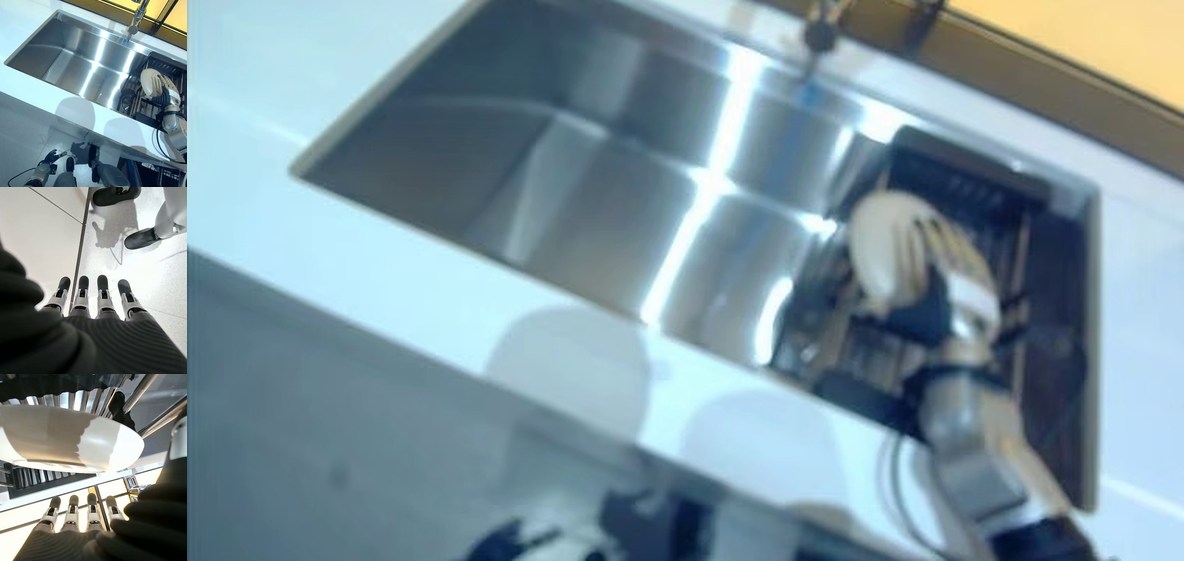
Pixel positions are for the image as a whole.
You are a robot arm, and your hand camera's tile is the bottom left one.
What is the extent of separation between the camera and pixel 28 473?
255mm

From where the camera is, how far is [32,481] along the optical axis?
0.256m

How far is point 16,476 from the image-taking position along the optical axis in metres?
0.245

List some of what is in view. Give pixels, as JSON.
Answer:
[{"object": "plate", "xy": [56, 438]}]

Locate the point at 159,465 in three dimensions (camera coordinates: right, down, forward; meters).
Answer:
(0.196, -0.006, 0.383)

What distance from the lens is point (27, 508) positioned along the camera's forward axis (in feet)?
1.262

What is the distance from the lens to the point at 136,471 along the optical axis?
1.212 ft

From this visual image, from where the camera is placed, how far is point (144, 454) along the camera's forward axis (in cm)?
36.0

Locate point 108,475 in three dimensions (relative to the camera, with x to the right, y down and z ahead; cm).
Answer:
(4.1, 2.4, 34.6)

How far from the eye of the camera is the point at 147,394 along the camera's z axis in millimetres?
385

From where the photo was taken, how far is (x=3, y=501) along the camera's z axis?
25.2cm
